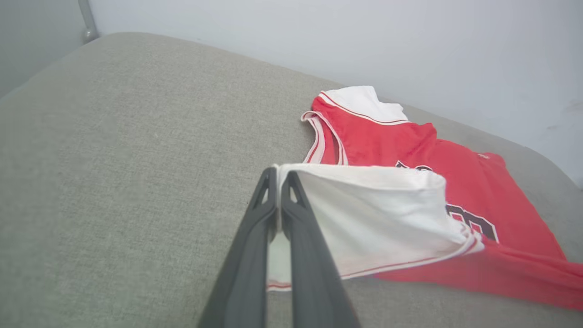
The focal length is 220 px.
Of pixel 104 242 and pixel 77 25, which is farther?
pixel 77 25

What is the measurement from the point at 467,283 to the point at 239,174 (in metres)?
0.28

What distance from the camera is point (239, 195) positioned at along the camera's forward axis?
22.6 centimetres

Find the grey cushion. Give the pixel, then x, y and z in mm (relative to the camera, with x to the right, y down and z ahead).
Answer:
(114, 159), at (-174, 3, 218)

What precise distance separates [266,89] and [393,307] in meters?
0.33

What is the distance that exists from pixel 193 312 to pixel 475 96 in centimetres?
81.0

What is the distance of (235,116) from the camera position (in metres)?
0.30

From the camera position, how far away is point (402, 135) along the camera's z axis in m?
0.34

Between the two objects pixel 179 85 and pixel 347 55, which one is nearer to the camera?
pixel 179 85

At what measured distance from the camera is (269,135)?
11.42 inches

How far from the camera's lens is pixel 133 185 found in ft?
0.68

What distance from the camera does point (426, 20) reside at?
0.50 meters

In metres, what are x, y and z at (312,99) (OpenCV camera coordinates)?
(0.037, -0.097, 0.380)

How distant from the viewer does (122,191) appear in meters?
0.20

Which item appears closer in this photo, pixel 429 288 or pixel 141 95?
pixel 429 288

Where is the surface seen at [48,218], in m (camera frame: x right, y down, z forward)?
(-0.198, 0.051, 0.173)

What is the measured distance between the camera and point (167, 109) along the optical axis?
0.28 meters

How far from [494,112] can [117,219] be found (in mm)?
912
